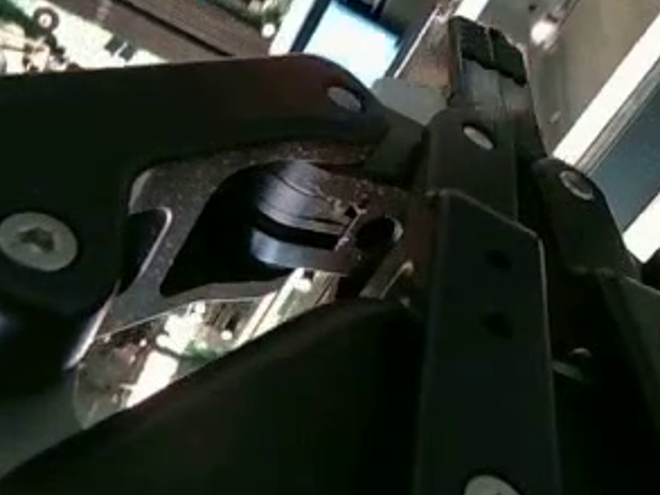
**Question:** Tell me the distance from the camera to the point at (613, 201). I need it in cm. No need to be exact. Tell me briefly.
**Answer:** The point at (613, 201) lies at roughly 23cm from the camera.

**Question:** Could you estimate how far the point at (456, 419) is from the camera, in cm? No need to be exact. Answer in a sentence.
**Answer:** Along the camera's viewing axis, the point at (456, 419) is 7cm out.

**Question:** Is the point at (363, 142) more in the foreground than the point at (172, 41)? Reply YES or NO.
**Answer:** YES

